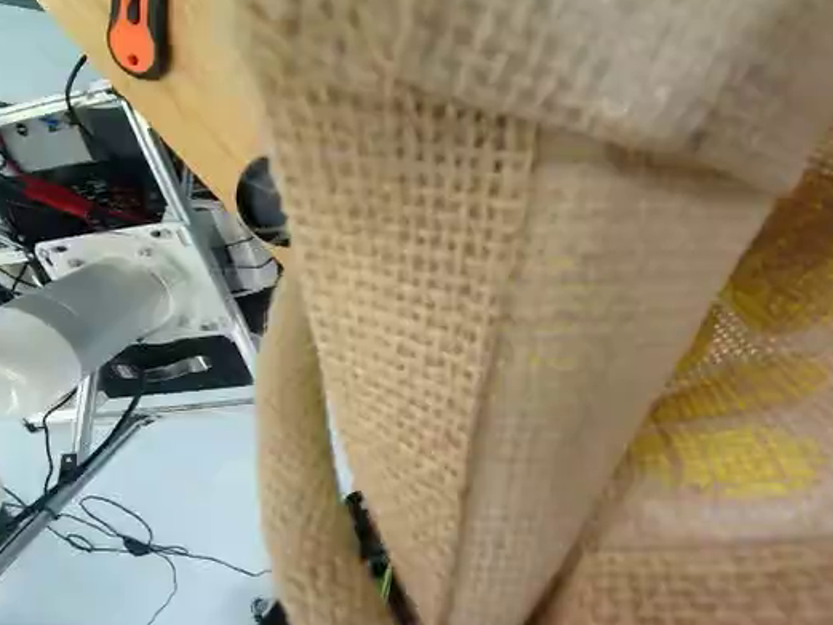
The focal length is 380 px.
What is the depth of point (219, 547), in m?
1.867
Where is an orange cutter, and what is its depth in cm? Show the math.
Location: (141, 8)
Edge pixels: (111, 11), (168, 11)
Apparent size = 168 − 111 = 57 px
Physical size ≈ 4.7 cm
Distance = focal length × physical size / apparent size = 380 × 4.7 / 57 = 31.3 cm
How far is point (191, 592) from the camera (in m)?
2.053
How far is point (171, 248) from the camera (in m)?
0.552
